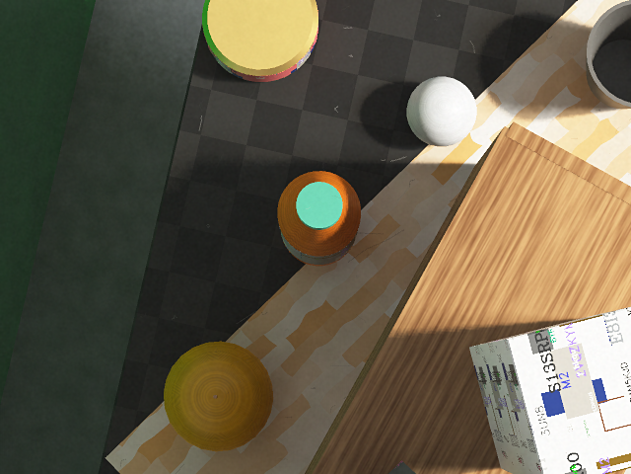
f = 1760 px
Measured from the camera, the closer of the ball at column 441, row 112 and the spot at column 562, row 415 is the spot at column 562, row 415.
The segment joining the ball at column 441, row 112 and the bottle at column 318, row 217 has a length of seventeen centimetres.
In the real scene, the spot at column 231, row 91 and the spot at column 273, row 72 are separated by five centimetres, point to point.
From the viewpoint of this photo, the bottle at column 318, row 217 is one hundred thirteen centimetres away.
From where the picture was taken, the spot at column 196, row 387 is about one hundred twenty-two centimetres away.
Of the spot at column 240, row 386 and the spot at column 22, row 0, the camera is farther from the spot at column 22, row 0.
